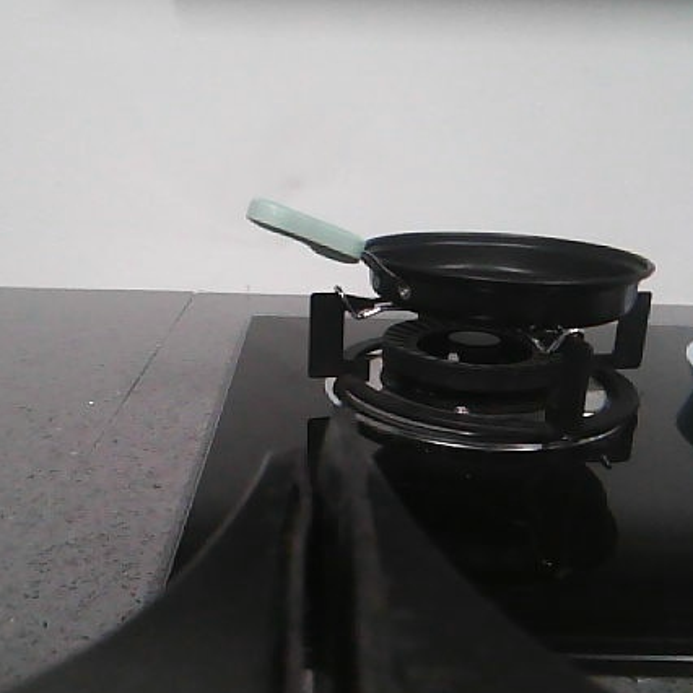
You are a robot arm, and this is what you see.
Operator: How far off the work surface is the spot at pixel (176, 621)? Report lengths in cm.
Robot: 12.8 cm
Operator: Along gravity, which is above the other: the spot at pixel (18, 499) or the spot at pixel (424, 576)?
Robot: the spot at pixel (424, 576)
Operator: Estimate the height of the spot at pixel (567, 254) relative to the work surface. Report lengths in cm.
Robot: 7.8 cm
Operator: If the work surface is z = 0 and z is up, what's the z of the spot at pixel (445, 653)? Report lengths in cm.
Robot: 12.8 cm
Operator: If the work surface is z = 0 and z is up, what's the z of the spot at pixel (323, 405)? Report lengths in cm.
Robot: 0.0 cm
